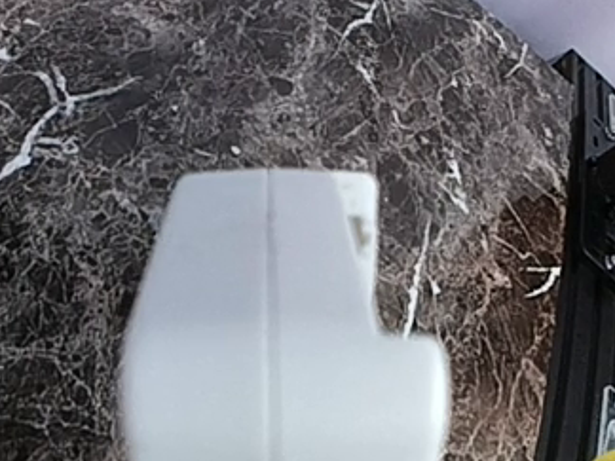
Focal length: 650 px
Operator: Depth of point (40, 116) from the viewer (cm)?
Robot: 30.3 centimeters
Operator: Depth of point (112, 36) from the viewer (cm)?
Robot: 35.1 centimeters
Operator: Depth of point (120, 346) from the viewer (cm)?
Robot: 26.7 centimeters
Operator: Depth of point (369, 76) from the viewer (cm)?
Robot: 45.0 centimeters
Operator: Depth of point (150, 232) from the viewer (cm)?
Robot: 30.2 centimeters
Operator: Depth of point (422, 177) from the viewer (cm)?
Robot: 42.4 centimeters
